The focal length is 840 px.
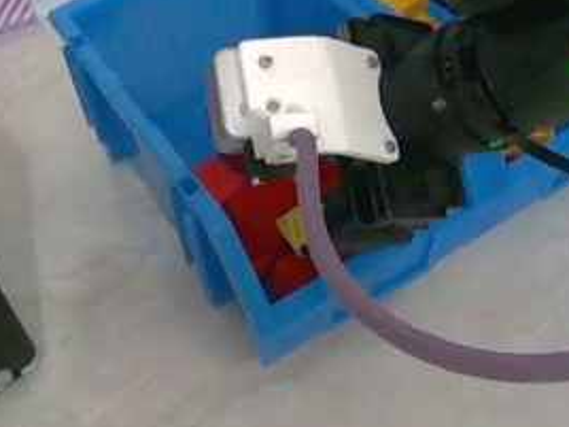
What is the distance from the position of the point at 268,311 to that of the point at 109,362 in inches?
4.58

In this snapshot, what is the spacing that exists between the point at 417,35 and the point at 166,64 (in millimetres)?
222

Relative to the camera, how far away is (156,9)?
1.763 feet

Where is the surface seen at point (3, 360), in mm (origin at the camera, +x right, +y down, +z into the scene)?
(-153, 80, 441)

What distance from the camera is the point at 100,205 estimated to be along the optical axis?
0.553 metres

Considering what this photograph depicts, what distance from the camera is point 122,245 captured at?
1.747 ft

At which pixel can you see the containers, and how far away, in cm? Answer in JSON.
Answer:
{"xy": [151, 83], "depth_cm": 58.0}

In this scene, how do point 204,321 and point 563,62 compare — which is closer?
point 563,62

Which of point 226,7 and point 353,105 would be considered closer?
point 353,105

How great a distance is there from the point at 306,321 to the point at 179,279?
101 millimetres

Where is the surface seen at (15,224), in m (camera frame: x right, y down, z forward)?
(-0.182, 0.007, 0.547)

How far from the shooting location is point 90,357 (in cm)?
48.6

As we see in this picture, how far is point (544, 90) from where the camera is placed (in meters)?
0.324

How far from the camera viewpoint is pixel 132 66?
1.835 ft

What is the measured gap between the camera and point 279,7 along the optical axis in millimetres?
552

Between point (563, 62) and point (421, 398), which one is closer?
point (563, 62)

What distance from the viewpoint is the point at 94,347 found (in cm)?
49.0

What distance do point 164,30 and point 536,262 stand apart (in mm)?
276
